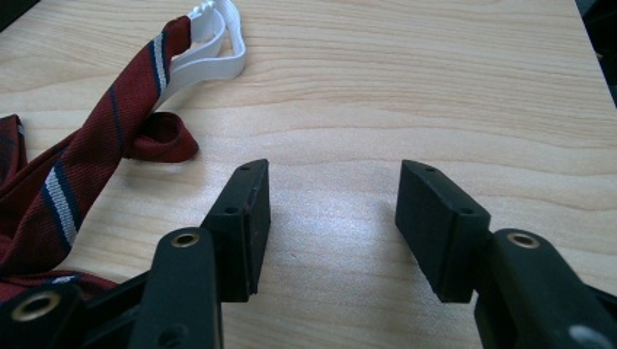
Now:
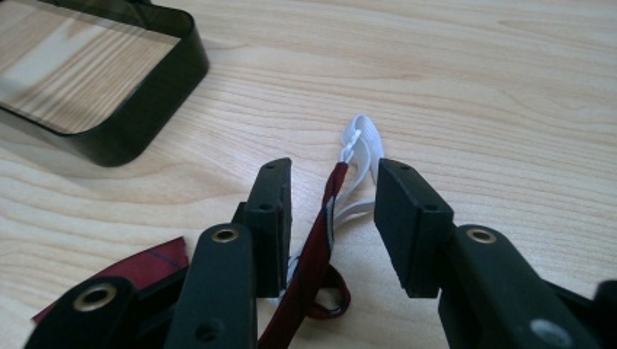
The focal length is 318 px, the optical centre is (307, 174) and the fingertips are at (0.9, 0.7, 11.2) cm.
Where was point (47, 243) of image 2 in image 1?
out of view
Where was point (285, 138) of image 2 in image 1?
[148, 29]
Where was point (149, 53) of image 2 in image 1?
out of view
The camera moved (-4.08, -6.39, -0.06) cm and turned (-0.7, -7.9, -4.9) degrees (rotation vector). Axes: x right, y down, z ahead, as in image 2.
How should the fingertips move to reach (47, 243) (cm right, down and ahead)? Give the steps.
Match in image 1: out of view, so can't triangulate
Depth: about 15.1 cm
Right of the camera: about -12.5 cm
Down from the camera: about 3.3 cm
From the fingertips = (right, down, depth) - fingertips = (-12.5, 3.3, 15.1) - (0.9, 0.7, 11.2) = (-13.4, 2.6, 3.9) cm
Between the fingers? no
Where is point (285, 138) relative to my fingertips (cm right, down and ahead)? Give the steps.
Match in image 1: (148, 29)
Lens distortion: small
Corrected for the turn = (148, 29) rotated by (0.7, 7.9, 4.9) degrees = (211, 22)
Shift in y = 22 - 138 = -116 px
Pixels from centre = 22 - 174 = -152 px
Depth = (focal length * move down - pixels from centre * move ahead) / shift = (318 * (-6.39) - (-152) * (-0.06)) / (-116) = (-2032.02 - 9.12) / (-116) = -2041.14 / (-116) = 17.6 cm
Right of the camera = (x - centre x) * depth / focal length = (285 - 307) * 17.6 / 318 = -1.2 cm
Down from the camera = (y - centre y) * depth / focal length = (138 - 174) * 17.6 / 318 = -2.0 cm
From the fingertips = (right, down, depth) - fingertips = (-1.2, -2.0, 17.6) - (0.9, 0.7, 11.2) = (-2.1, -2.7, 6.4) cm
Between the fingers? no
